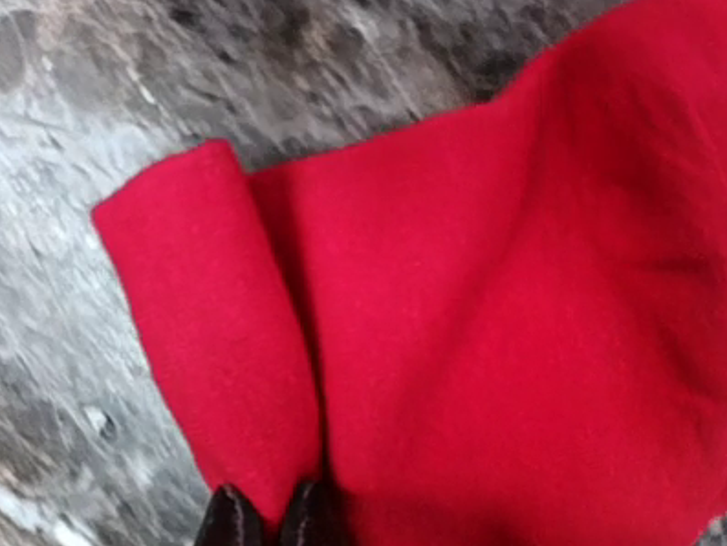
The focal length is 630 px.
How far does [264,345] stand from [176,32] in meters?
0.051

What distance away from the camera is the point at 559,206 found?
82 mm

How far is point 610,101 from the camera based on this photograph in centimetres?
7.8

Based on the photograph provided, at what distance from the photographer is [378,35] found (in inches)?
3.48

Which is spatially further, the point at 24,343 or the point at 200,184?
the point at 24,343

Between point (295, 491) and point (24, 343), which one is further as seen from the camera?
point (24, 343)

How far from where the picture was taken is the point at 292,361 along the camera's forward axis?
0.078 m

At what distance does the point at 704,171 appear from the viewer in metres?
0.074

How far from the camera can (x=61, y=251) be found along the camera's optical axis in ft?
0.306

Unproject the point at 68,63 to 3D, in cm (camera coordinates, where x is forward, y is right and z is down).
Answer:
(9.2, -4.8, -3.5)

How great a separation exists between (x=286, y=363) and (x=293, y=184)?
0.024 m

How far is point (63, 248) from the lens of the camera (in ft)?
0.305

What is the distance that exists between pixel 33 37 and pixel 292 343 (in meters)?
0.069

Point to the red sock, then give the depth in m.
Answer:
[535,330], 0.081 m

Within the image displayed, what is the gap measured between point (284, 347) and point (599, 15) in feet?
0.211

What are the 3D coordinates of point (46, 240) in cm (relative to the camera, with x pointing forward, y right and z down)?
(9.3, -5.1, -0.6)

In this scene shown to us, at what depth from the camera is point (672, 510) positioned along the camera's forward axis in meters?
0.078
